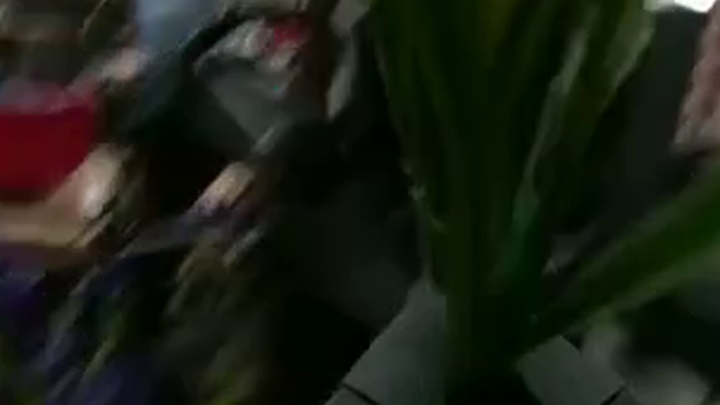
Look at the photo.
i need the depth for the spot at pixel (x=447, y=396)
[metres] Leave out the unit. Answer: 0.074
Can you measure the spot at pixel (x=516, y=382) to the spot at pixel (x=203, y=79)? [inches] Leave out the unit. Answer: 17.2
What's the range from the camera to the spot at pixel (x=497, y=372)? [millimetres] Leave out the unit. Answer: 83
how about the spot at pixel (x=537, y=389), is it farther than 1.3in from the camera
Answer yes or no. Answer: Yes.
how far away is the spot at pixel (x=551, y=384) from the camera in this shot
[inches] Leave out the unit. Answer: 3.0
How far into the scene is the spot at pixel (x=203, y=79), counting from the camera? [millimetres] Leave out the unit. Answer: 489
